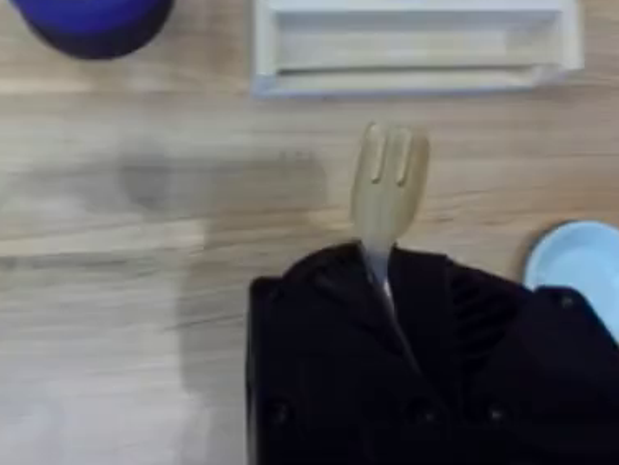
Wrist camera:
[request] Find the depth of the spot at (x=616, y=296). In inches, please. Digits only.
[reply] 15.5
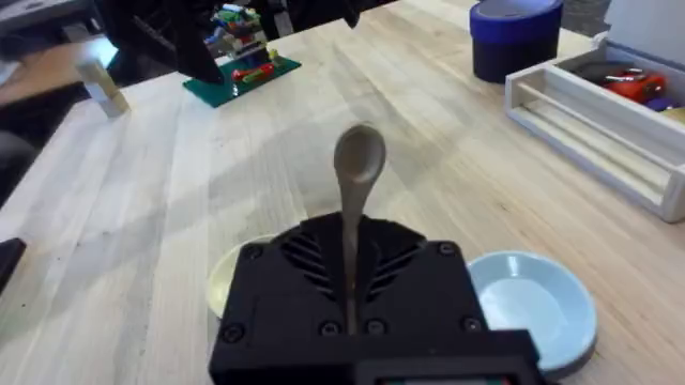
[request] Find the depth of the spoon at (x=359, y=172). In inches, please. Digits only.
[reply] 6.8
